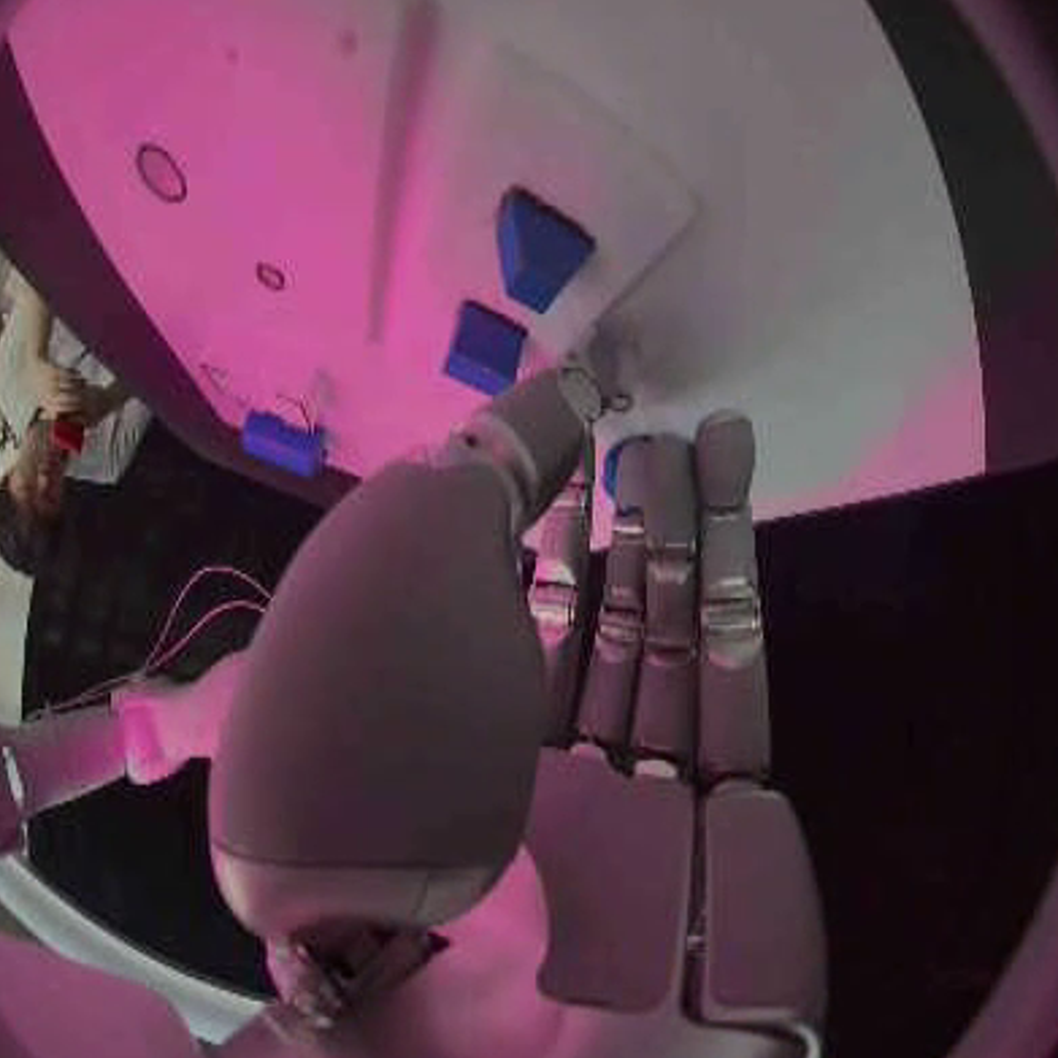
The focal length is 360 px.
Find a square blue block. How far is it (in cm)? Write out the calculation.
Pixel: (485, 353)
Edges: (454, 341), (517, 357)
Apparent size = √((517 − 454)² + (357 − 341)²) = 65 px
True size ≈ 1.9 cm
Depth = focal length × true size / apparent size = 360 × 1.9 / 65 = 10.5 cm
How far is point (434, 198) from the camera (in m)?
0.08
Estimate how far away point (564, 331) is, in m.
0.10
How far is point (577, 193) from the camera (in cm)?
6.4
